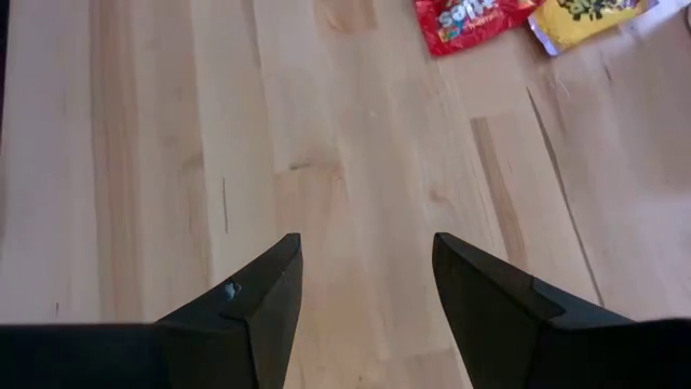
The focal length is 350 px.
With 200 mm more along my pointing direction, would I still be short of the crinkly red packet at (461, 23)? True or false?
False

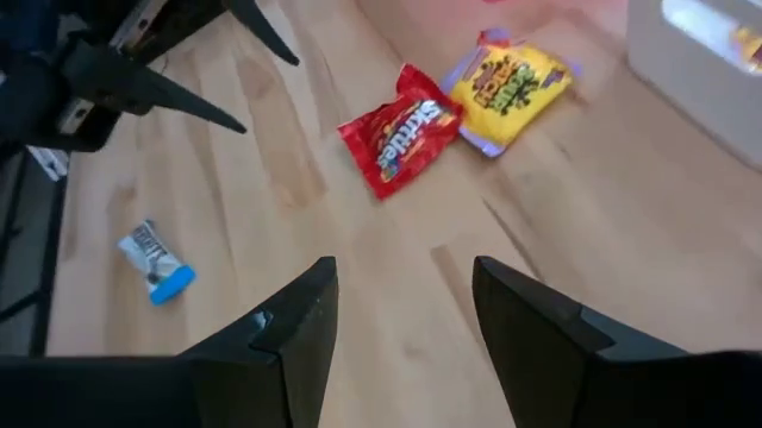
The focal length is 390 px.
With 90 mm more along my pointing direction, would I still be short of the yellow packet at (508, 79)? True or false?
True

